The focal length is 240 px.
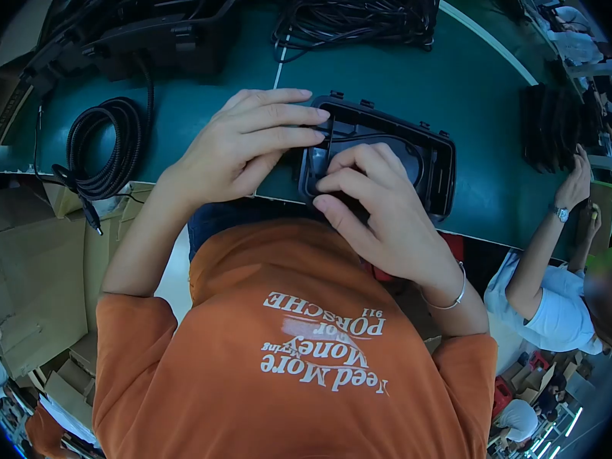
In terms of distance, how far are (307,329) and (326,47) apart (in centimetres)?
31.5

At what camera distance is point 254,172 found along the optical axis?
0.636ft

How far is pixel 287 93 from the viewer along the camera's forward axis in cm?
17.8

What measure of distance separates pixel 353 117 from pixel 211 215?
0.305 m

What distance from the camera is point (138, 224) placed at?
0.688 feet

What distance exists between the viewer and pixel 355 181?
7.01 inches

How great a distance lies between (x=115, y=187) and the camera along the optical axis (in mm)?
205

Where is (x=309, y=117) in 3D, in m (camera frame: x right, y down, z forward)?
(0.003, -0.092, 0.176)

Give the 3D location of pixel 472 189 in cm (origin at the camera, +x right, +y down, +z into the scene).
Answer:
(26.5, -6.4, 30.1)

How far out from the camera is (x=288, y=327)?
0.188 meters

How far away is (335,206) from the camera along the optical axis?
19.1cm

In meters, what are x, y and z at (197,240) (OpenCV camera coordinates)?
(-0.210, 0.021, 0.420)

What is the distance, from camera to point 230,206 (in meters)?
0.401

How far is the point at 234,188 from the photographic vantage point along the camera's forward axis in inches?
7.60
